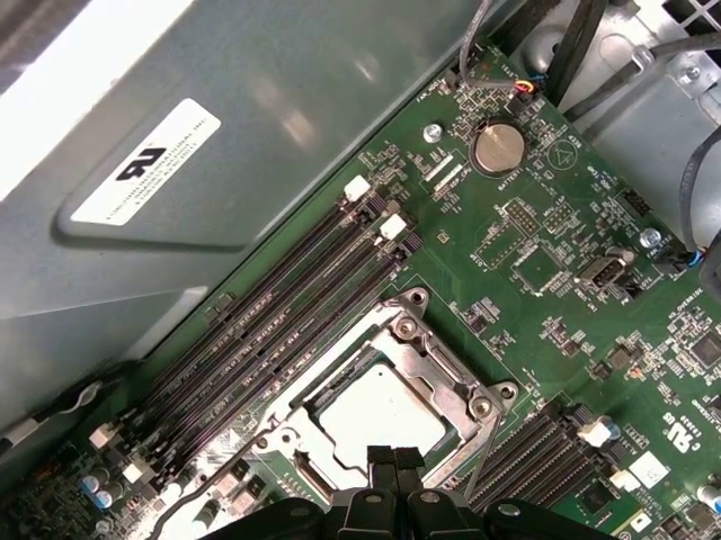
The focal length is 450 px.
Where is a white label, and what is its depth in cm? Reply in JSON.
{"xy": [188, 126], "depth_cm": 8.2}
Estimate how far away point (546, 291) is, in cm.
18.8
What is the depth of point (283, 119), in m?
0.112
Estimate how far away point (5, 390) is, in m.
0.124
